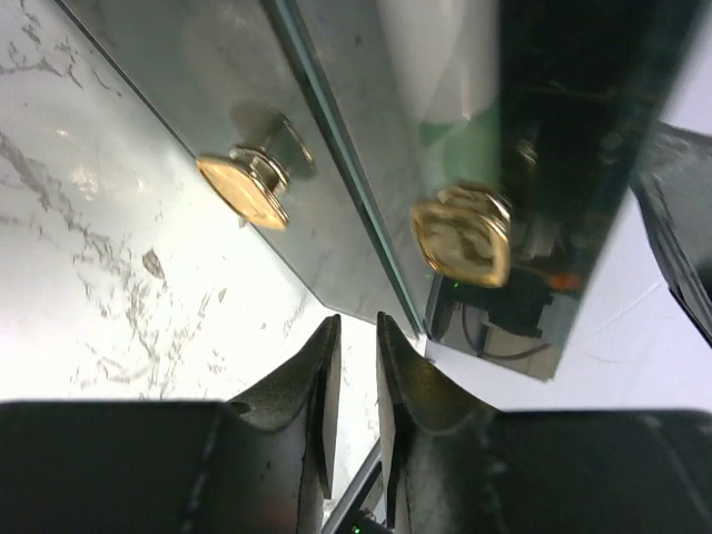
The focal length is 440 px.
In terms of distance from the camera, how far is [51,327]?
0.151 metres

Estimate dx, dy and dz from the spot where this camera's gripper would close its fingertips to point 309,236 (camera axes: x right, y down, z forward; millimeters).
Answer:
(-23, -34, 56)

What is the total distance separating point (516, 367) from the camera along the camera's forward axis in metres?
0.247

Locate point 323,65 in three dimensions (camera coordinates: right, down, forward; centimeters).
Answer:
(-1.0, -4.9, 10.5)

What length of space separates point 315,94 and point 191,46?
0.121 ft

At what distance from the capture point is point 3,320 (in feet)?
0.450

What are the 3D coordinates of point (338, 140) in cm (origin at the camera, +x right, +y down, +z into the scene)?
(-0.7, -3.8, 12.9)

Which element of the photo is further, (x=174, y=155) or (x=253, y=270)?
(x=253, y=270)

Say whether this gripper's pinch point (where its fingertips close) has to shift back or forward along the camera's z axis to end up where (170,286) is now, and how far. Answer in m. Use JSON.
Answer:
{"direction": "forward", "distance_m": 0.045}

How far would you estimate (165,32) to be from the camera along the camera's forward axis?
0.116m

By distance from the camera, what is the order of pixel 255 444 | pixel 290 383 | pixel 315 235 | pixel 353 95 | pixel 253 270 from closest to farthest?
pixel 255 444 < pixel 290 383 < pixel 353 95 < pixel 315 235 < pixel 253 270

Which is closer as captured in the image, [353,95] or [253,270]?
[353,95]

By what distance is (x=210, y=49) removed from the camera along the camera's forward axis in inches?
4.50

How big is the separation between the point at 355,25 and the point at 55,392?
6.39 inches

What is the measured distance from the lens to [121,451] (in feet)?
0.104

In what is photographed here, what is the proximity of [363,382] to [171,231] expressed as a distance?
1.024ft

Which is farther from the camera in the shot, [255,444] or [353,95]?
[353,95]

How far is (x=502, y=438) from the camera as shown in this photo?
0.106 feet

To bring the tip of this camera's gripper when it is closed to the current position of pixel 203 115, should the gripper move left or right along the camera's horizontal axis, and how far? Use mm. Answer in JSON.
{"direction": "left", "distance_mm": 52}

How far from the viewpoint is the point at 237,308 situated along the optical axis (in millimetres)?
240

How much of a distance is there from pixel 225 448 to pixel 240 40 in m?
0.102

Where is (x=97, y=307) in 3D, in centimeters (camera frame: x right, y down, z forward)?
(-10.1, 1.5, 16.5)

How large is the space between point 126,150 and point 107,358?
3.27 inches

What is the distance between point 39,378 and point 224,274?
9.1 cm

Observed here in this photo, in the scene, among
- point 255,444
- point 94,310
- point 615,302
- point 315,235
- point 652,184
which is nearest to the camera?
point 255,444

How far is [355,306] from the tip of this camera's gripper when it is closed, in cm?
12.8

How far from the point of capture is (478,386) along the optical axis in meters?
0.739
